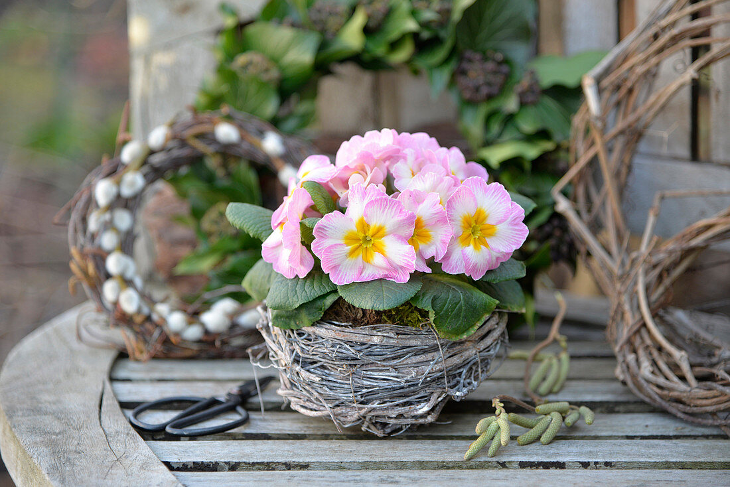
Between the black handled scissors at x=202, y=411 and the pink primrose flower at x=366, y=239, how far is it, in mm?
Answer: It's about 158 mm.
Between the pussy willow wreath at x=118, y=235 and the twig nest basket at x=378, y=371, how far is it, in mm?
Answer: It's about 244 mm.
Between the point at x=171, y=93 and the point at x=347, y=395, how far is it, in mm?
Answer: It's about 393 mm.
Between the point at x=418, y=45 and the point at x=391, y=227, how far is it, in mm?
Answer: It's about 304 mm.
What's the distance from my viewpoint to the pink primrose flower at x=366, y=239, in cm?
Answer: The depth is 43 cm.
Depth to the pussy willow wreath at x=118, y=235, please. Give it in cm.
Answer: Maybe 61 cm.
